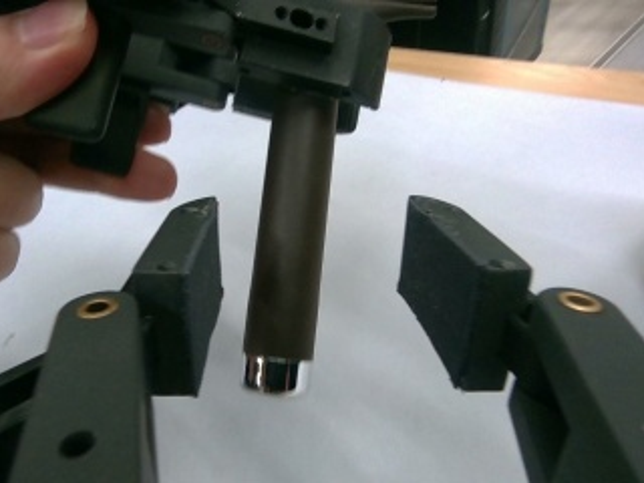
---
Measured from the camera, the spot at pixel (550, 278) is 20.9 centimetres away.
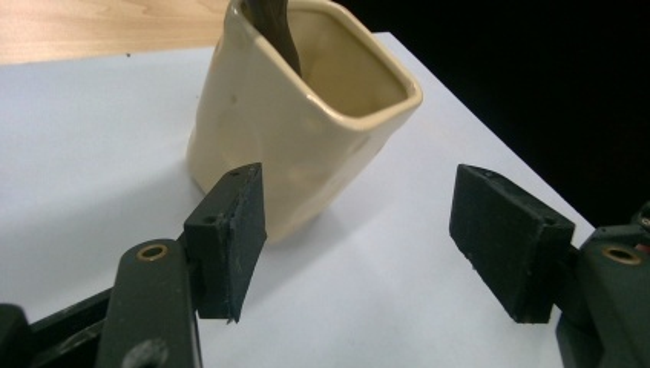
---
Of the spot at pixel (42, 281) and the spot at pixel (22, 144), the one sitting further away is the spot at pixel (22, 144).
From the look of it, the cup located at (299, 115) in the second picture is 12.7 centimetres from the camera.
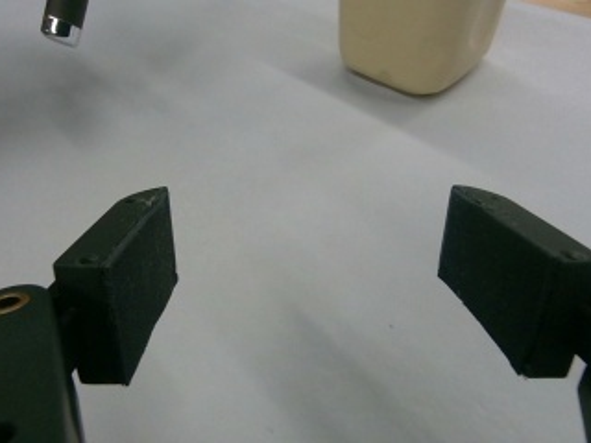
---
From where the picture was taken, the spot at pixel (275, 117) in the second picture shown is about 13.5 centimetres away.
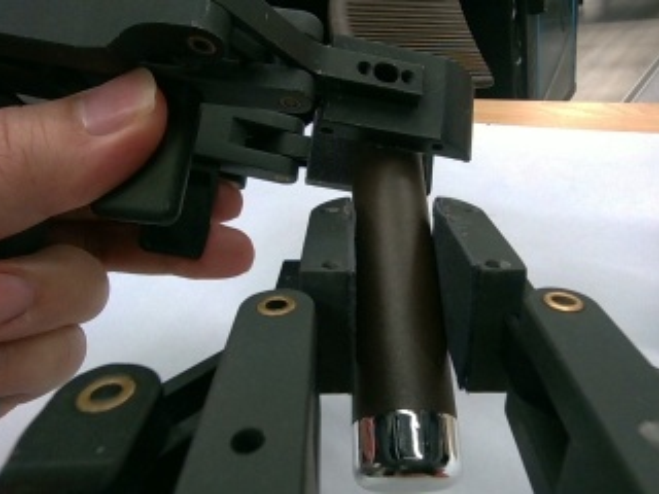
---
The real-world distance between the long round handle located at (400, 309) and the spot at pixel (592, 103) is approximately 41.8 centimetres.
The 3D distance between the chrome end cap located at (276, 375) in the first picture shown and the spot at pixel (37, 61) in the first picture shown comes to 8.9 centimetres.
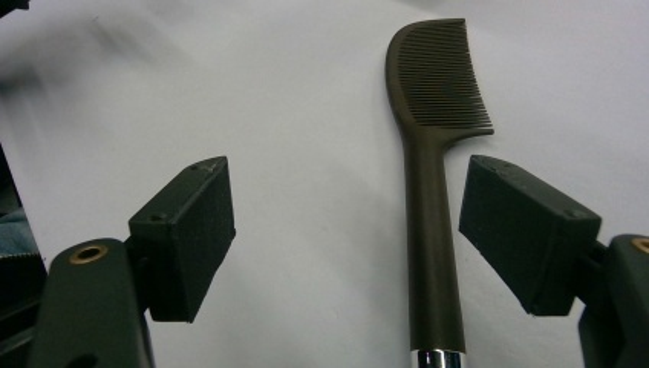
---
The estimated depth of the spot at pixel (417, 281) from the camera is 12.8 centimetres.
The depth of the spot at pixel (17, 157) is 25.7 centimetres.
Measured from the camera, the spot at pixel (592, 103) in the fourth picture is 40.0 centimetres away.
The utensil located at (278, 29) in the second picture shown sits 13.6 centimetres from the camera.
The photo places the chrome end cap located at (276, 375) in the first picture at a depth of 10.6 centimetres.
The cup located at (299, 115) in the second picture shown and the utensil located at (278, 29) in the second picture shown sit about 3.9 centimetres from each other.
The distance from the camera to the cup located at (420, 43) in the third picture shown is 22.7 centimetres.
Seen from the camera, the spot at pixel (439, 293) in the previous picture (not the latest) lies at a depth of 9.2 centimetres.
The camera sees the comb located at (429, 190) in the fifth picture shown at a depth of 14.8 centimetres.
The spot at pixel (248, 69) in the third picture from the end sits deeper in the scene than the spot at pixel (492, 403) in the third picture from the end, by 15.4 centimetres.
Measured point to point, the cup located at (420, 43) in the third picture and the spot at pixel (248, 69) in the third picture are 12.6 centimetres apart.
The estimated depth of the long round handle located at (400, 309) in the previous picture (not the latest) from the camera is 8.6 centimetres.
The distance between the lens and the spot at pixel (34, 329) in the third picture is 6.1 centimetres.
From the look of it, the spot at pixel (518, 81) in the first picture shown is 39.8 centimetres from the camera.
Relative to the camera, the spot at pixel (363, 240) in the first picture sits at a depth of 24.4 centimetres.
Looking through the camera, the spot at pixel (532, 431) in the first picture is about 7.2 centimetres away.
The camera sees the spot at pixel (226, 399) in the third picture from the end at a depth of 14.6 centimetres.
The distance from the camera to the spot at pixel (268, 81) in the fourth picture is 9.4 centimetres.
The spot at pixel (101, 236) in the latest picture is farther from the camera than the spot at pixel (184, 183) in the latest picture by 11.2 centimetres.
